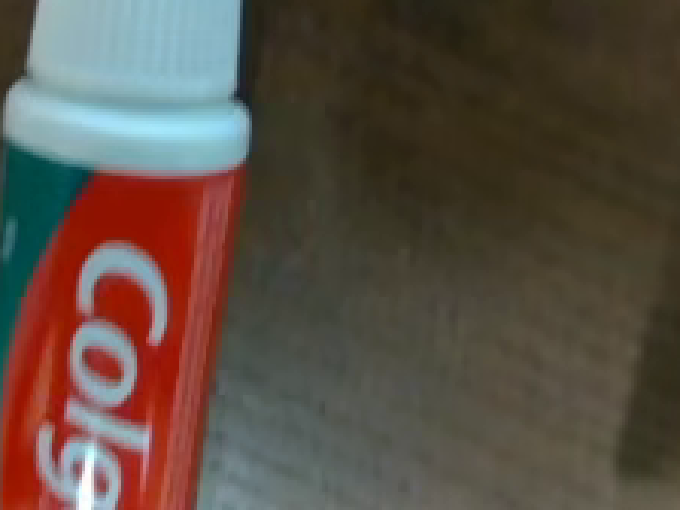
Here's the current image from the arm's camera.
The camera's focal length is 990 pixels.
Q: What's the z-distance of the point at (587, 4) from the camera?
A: Maybe 3.9 inches.
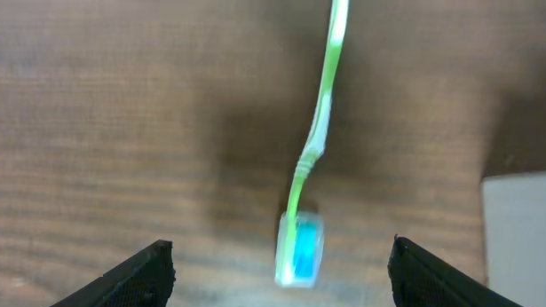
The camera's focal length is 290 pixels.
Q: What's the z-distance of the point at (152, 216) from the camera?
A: Maybe 6.8 inches.
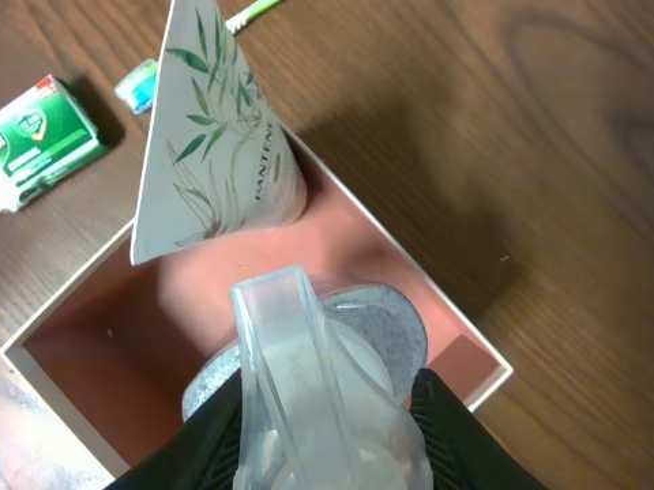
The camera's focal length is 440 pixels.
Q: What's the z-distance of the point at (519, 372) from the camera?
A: Maybe 12.4 inches.
